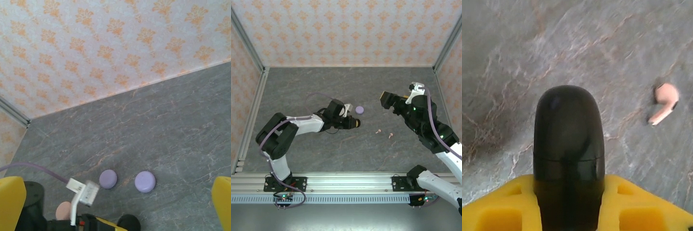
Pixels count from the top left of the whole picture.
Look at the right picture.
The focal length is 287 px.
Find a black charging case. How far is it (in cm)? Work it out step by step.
Pixel: (567, 145)
Opposite edges: (533, 164), (604, 164)
Size in the image = 604 − 533 = 71 px
Real size ≈ 1.9 cm
Depth = focal length × real size / size in the image = 287 × 1.9 / 71 = 7.7 cm
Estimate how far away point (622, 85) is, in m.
0.18
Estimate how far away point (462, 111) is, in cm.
11.8
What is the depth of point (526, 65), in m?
0.14
